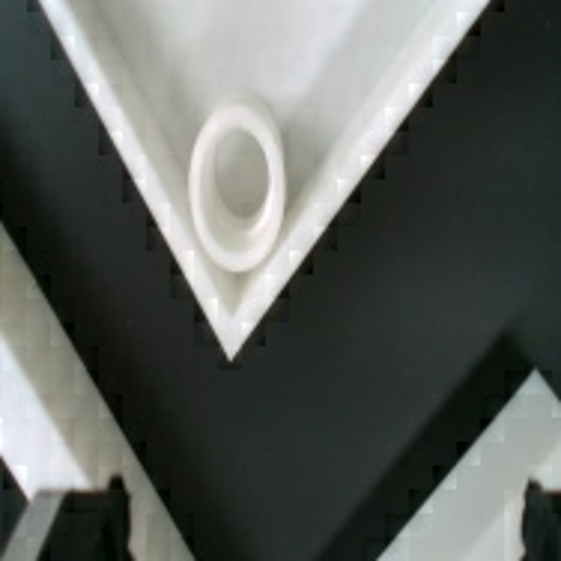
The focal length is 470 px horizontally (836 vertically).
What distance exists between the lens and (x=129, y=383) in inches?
7.92

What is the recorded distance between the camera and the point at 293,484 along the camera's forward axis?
0.210 metres

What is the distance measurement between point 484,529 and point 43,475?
170 millimetres

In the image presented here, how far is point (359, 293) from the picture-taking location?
19.6 cm

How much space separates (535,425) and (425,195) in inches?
2.74

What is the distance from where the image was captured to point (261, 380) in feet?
0.661

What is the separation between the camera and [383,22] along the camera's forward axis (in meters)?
0.176

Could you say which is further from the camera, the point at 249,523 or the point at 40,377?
the point at 249,523

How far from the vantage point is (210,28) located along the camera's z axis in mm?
175

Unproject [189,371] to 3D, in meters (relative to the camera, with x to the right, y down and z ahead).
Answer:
(-0.038, 0.022, 0.200)

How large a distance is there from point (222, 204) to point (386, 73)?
0.069 meters

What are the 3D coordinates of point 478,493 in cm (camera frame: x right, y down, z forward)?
(8.2, 5.0, 19.4)

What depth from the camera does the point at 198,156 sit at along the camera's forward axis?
159 millimetres

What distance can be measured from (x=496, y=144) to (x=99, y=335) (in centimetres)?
16.8

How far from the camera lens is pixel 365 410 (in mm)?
205

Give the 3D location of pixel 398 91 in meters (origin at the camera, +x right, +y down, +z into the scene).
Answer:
(0.039, -0.035, 0.154)

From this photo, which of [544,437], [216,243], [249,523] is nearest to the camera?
[216,243]

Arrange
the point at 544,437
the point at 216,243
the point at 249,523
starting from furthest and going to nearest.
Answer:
the point at 249,523, the point at 544,437, the point at 216,243

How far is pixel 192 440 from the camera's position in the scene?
206 mm

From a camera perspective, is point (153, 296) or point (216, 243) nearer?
point (216, 243)

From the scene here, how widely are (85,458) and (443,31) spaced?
0.153 m

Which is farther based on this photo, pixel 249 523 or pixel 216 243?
pixel 249 523

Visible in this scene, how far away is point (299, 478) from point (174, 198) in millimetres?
92
